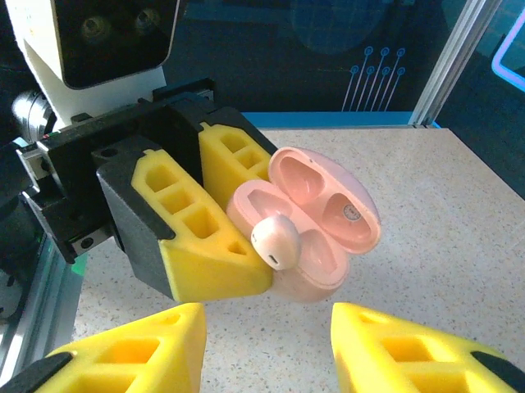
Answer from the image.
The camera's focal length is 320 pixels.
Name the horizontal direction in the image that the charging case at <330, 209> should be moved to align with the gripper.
left

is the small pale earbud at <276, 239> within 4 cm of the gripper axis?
yes

